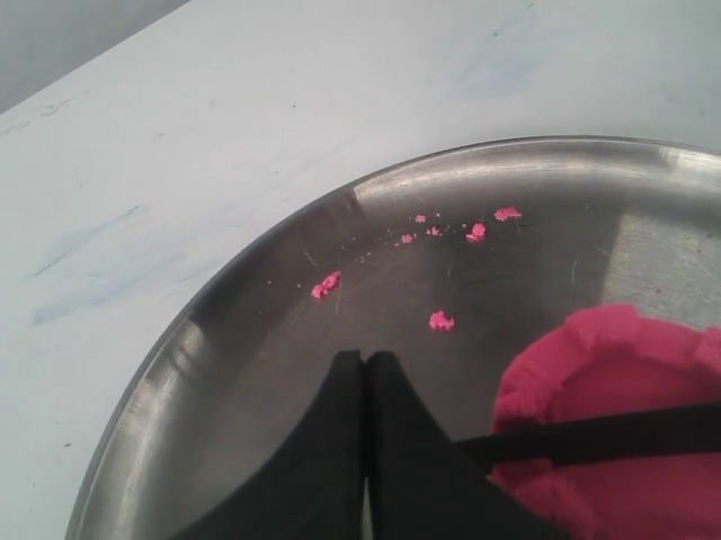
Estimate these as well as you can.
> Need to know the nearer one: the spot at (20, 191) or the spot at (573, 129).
the spot at (573, 129)
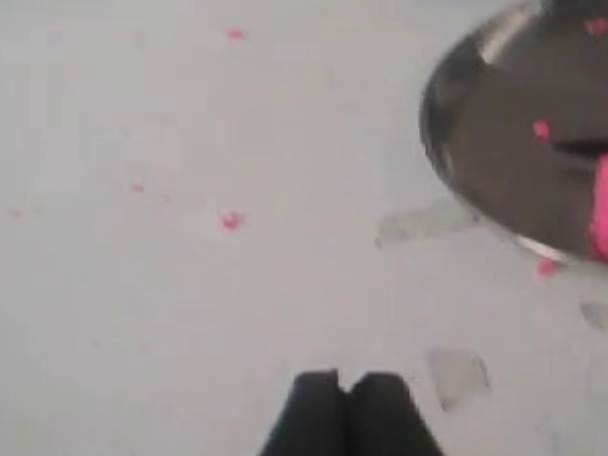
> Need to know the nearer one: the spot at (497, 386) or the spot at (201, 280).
the spot at (497, 386)
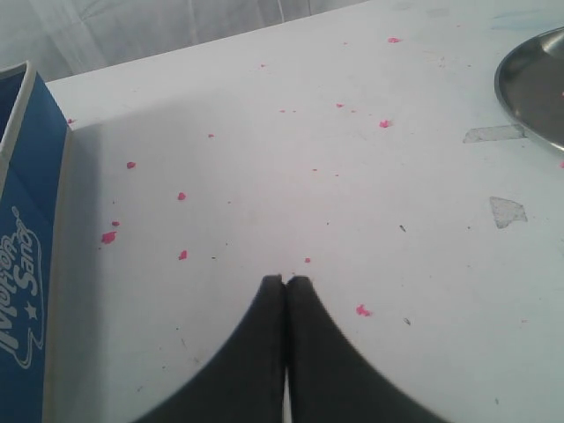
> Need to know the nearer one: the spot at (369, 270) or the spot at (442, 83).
the spot at (369, 270)
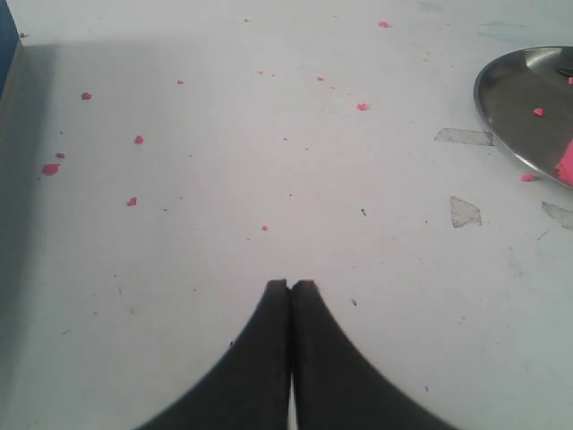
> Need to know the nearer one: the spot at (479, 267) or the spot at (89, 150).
the spot at (479, 267)
